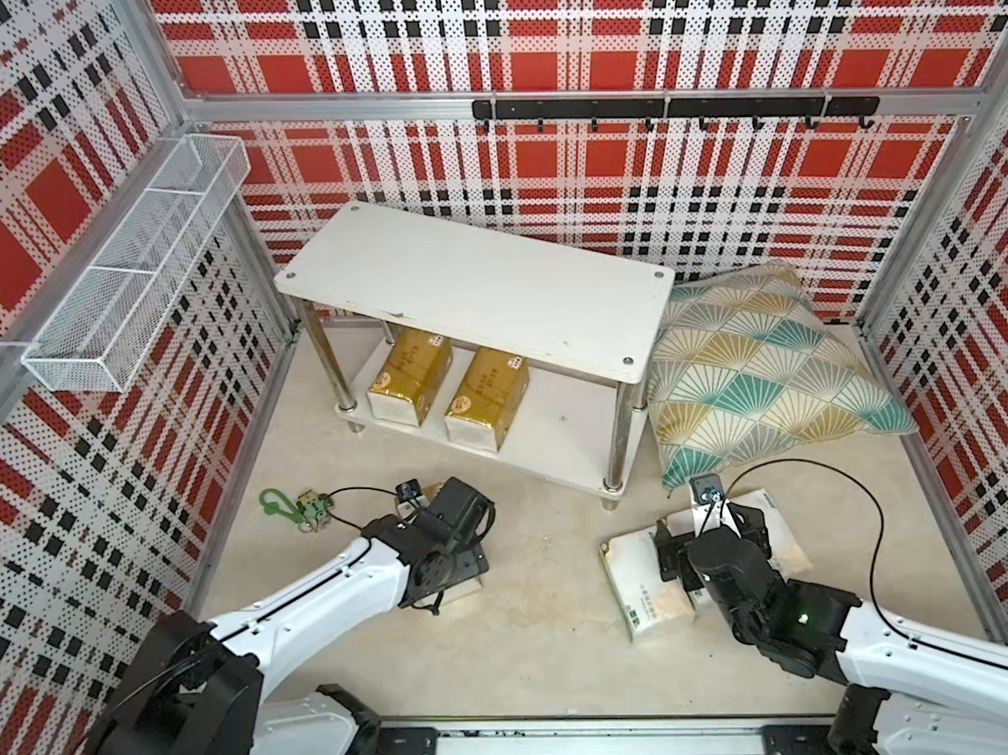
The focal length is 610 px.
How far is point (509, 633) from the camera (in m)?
0.86
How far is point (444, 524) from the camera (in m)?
0.68
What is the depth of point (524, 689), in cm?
81.9
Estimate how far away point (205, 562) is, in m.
0.97
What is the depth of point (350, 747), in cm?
63.5
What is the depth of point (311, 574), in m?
0.54
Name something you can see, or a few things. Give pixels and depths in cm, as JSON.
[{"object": "green figure keychain", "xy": [311, 512], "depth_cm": 95.3}]
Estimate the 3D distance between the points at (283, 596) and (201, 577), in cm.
57.5
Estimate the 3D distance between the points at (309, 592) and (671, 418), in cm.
58.3
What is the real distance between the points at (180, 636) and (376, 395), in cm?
54.2
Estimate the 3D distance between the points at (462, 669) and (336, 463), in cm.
39.9
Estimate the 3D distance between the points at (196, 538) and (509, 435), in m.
0.52
